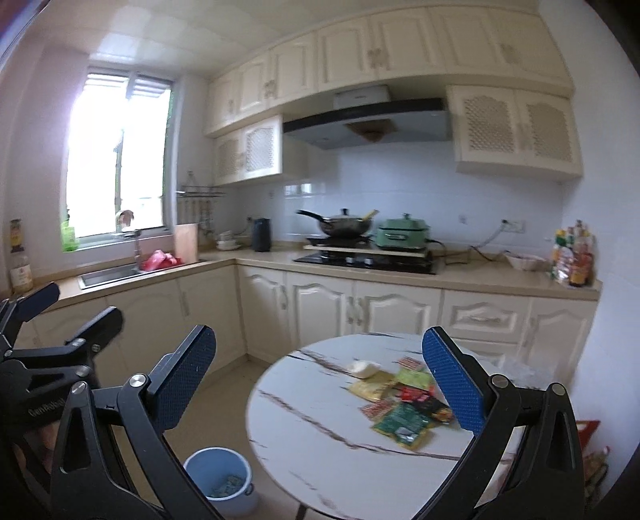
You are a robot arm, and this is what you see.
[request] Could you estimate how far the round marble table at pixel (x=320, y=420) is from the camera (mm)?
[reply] 360mm.
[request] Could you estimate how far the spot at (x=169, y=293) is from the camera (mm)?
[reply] 1080mm.
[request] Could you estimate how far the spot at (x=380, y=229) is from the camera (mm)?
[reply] 1119mm.
